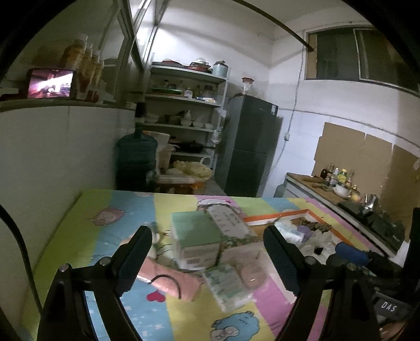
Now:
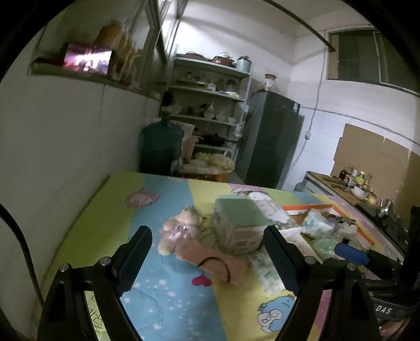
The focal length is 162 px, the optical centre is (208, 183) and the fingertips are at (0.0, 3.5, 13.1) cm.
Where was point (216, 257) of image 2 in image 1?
[167, 275]
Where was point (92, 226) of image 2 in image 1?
[64, 244]
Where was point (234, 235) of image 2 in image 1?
[184, 253]
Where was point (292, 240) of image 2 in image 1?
[254, 254]
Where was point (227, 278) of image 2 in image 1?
[179, 295]
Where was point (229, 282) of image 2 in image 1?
[181, 299]
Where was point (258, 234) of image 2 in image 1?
[212, 251]
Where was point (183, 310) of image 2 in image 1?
[138, 323]
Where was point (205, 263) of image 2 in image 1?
[156, 281]
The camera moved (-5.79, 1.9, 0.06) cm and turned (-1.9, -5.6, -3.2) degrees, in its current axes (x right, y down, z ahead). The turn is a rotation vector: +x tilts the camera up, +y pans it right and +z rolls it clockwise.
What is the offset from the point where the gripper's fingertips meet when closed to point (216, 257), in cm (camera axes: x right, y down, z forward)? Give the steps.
In image 1: (167, 275)
Lens distortion: too large to triangulate
Depth by eye ~ 20.7 cm
Right of the camera ~ 1.0 cm
Down from the camera ~ 10.3 cm
Offset = (right, down, depth) - fingertips = (1.0, 10.3, 20.7) - (0.0, 3.5, 13.1) = (1.0, 6.8, 7.6) cm
Between the fingers? no
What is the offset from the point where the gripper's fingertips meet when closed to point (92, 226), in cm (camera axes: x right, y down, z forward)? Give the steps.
In image 1: (64, 244)
Lens distortion: too large to triangulate
Depth by eye ~ 23.2 cm
Right of the camera ~ -21.3 cm
Down from the camera ~ 8.0 cm
Offset = (right, down, depth) - fingertips = (-21.3, 8.0, 23.2) - (0.0, 3.5, 13.1) = (-21.3, 4.5, 10.1) cm
Between the fingers? no
